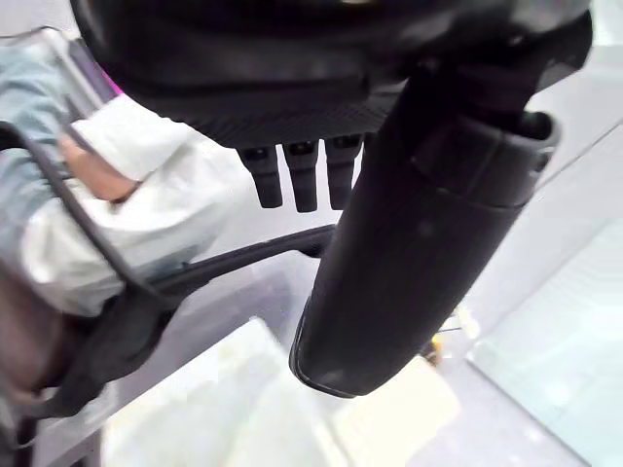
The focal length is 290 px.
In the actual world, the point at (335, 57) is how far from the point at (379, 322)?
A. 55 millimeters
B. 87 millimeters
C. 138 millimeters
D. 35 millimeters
A
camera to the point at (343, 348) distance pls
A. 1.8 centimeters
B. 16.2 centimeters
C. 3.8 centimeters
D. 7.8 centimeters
D
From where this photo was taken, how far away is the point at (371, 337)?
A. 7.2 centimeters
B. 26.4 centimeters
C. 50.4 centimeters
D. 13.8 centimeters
A
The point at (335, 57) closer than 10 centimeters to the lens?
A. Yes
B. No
A
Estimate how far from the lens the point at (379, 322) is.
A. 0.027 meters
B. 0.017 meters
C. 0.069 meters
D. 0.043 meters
C
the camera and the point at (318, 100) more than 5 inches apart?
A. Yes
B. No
B
